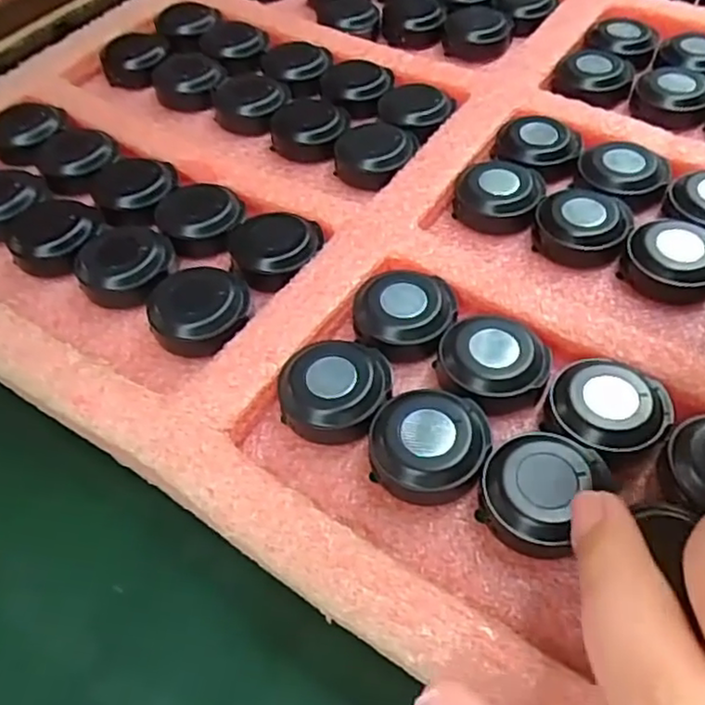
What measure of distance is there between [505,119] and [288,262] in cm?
10.8

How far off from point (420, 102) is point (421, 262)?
8.8 cm

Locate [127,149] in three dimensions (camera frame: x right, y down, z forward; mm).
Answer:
(-86, -78, 258)

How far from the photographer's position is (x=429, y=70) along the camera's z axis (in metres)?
0.28

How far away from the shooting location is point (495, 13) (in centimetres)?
30.3

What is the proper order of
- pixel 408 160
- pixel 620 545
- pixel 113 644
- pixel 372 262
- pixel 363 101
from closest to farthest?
pixel 620 545, pixel 113 644, pixel 372 262, pixel 408 160, pixel 363 101

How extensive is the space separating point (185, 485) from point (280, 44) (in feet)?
0.70

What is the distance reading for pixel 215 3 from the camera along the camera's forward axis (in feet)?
1.05

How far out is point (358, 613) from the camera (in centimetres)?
14.3

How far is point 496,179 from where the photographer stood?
23.3cm

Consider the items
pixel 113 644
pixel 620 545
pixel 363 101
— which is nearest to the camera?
pixel 620 545

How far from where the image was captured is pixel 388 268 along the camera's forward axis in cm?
21.1

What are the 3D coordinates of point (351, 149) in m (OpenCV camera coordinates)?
(-0.001, -0.076, 0.251)

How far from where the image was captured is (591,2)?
1.008 ft

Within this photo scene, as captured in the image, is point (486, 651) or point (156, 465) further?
point (156, 465)

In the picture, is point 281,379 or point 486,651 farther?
point 281,379

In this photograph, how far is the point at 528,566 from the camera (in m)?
0.16

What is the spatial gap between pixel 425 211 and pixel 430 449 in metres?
0.09

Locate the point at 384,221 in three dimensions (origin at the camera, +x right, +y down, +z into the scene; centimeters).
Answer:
(1.1, -4.4, 22.3)

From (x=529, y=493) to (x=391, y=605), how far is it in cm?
4.2

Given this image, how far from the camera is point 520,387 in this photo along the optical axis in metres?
0.18

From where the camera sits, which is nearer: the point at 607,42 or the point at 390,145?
the point at 390,145
